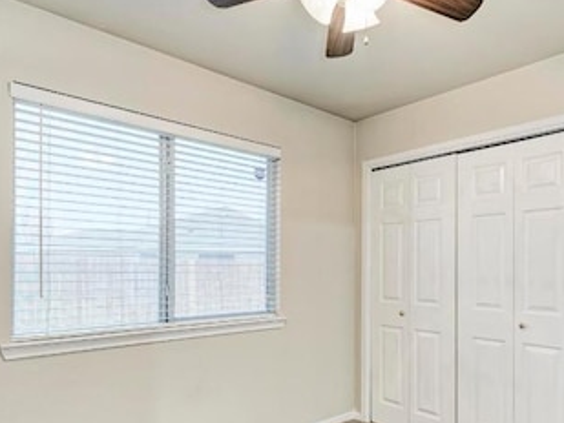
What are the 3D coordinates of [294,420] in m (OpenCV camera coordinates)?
(0.10, 1.48, 3.18)

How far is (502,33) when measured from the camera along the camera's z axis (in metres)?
2.37

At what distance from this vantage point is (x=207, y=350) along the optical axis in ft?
9.26

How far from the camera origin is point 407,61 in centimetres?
272

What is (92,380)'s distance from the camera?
7.88 ft

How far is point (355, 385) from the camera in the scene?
3.59 metres

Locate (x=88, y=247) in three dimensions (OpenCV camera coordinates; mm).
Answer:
(-957, 198, 2490)

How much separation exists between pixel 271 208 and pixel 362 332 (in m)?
1.24

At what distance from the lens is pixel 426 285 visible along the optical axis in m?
3.18

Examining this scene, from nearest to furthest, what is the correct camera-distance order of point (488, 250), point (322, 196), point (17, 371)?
point (17, 371)
point (488, 250)
point (322, 196)

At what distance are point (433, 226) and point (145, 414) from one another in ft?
7.04

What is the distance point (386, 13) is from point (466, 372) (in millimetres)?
2173

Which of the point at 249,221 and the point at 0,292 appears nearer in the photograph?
the point at 0,292

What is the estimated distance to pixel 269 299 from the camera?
3223 mm

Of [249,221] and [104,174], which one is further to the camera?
[249,221]

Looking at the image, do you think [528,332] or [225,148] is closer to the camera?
[528,332]

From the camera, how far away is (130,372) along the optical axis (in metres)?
2.52

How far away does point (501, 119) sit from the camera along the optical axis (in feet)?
9.25

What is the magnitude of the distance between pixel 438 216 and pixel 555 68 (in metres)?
1.10

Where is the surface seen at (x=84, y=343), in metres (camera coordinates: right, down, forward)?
(-0.96, 0.67, 2.39)

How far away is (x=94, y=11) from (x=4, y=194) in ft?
3.09

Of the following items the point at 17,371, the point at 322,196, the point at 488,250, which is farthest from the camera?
the point at 322,196

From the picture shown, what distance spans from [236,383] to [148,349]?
0.64m
